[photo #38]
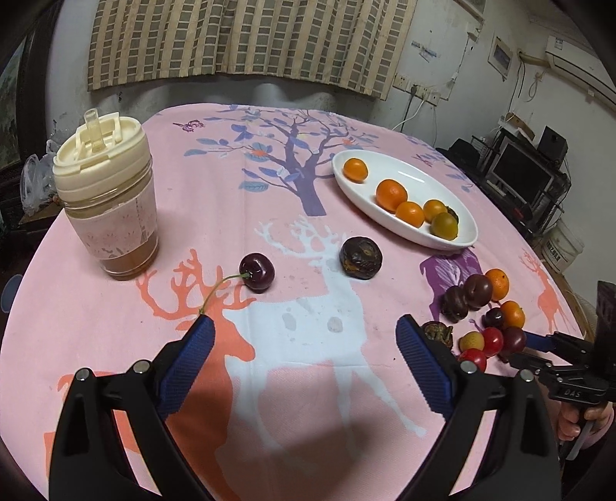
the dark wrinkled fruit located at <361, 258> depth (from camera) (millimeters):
216
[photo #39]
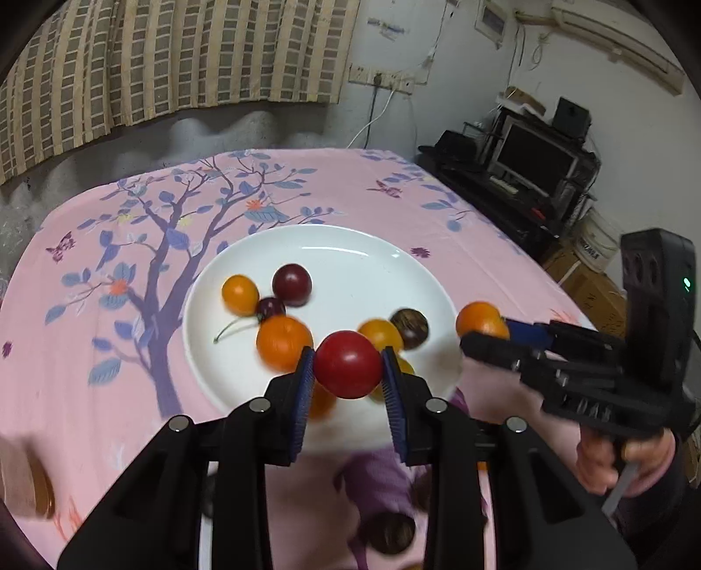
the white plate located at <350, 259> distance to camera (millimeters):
324
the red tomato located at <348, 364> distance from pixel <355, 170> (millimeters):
521
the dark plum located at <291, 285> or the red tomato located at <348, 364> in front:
red tomato
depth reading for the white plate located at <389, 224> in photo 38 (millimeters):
258
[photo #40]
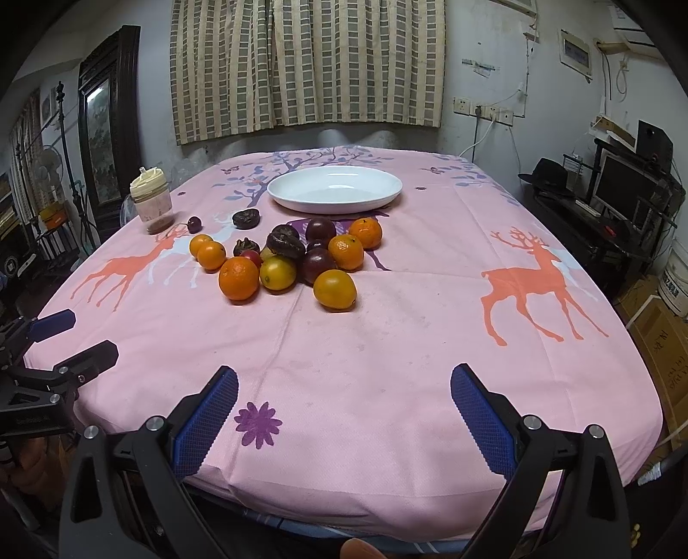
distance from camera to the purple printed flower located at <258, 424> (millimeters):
155
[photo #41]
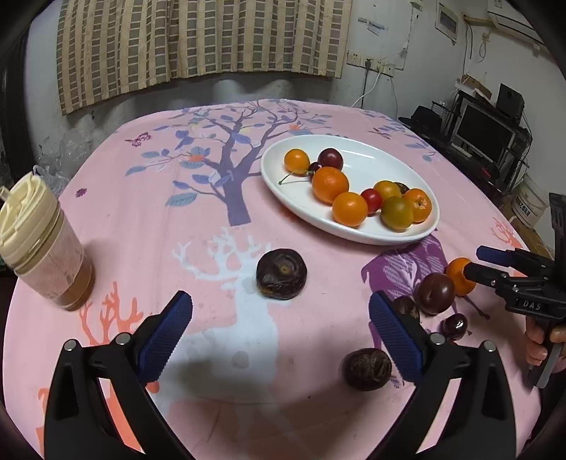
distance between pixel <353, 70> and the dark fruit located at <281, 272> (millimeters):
1244
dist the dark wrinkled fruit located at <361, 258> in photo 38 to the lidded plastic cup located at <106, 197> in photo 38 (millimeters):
212
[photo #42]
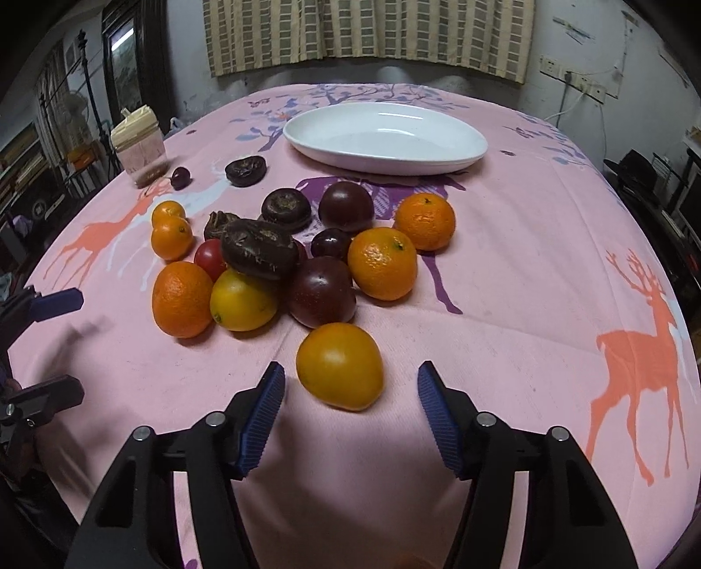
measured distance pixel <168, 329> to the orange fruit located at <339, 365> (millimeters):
105
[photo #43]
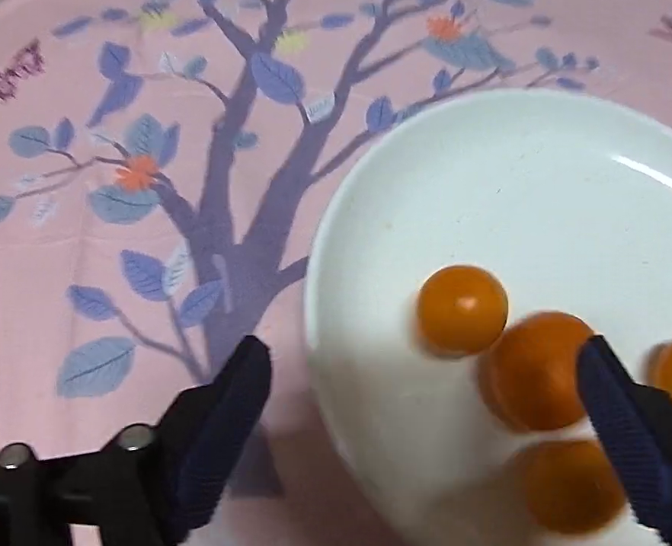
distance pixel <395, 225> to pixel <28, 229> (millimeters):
206
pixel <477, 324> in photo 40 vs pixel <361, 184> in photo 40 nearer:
pixel <477, 324> in photo 40
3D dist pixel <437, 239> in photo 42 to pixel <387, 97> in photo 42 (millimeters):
510
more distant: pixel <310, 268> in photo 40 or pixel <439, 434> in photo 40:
pixel <310, 268> in photo 40
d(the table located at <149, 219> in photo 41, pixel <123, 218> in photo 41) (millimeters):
41
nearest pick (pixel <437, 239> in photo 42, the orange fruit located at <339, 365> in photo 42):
orange fruit located at <339, 365> in photo 42
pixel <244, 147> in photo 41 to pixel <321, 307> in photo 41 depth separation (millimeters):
189
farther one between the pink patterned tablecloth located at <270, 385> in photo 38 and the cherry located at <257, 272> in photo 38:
cherry
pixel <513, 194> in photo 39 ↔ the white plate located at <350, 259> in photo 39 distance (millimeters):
1003
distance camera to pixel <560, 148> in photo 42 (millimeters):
339
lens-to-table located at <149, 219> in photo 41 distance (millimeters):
226
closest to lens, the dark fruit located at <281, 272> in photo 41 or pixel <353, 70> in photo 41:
dark fruit located at <281, 272> in photo 41
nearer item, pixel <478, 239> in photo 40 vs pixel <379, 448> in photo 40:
pixel <379, 448> in photo 40
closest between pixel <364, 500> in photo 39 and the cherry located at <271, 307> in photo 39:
pixel <364, 500> in photo 39
